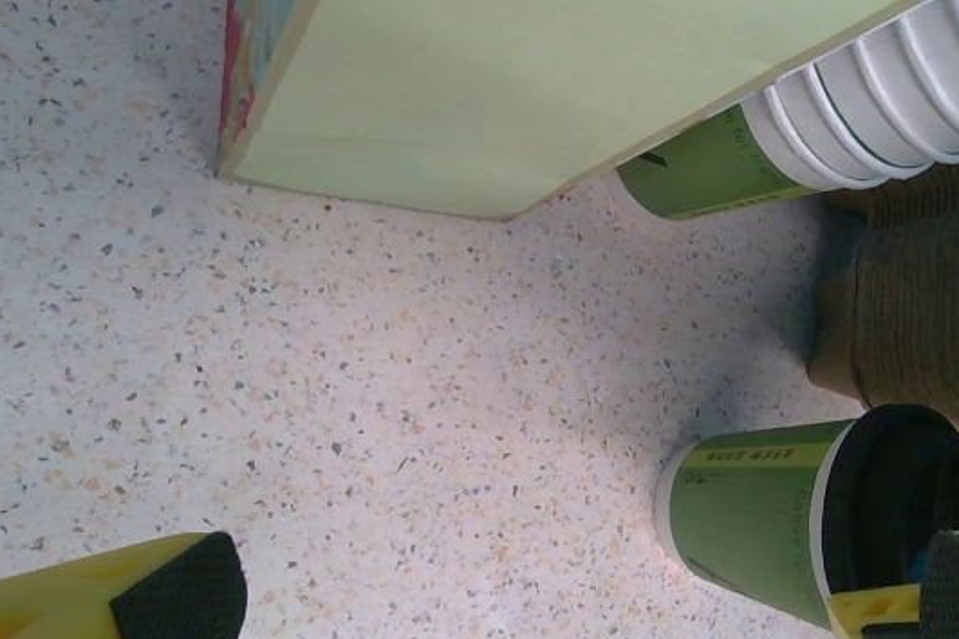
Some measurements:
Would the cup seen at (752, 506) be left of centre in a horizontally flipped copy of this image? yes
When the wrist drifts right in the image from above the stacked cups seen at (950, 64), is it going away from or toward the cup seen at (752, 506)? away from
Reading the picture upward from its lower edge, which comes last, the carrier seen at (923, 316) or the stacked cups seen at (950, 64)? the stacked cups
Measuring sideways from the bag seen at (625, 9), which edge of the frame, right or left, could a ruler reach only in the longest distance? left
